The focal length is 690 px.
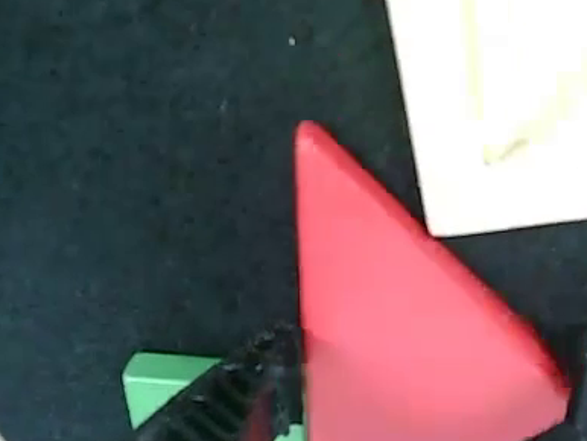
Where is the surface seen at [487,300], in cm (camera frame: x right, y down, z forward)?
(3.3, 1.4, 11.6)

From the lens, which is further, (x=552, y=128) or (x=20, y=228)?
(x=20, y=228)

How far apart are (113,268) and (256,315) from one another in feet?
0.091

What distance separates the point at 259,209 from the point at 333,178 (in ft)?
0.059

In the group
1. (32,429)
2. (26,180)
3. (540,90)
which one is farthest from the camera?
(32,429)

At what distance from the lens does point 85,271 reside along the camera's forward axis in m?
0.133

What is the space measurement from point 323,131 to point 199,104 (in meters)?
0.020

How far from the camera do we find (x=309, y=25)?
10.4 cm

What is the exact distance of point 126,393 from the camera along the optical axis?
134 mm

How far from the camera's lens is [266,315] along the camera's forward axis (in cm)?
13.1

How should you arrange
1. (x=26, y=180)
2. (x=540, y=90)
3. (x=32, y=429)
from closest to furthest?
(x=540, y=90) < (x=26, y=180) < (x=32, y=429)

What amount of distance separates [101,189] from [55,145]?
0.010 meters

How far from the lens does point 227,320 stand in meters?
0.133

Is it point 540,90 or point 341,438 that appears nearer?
point 540,90

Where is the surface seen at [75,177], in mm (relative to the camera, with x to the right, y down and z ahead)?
(-38, -7, 124)

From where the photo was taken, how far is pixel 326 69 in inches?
4.22

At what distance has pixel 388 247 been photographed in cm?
11.1

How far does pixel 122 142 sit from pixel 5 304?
0.046 metres

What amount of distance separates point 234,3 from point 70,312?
0.070 m

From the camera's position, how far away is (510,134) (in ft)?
0.337

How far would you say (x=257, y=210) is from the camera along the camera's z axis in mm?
121

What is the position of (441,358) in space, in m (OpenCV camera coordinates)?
(0.026, 0.024, 0.117)
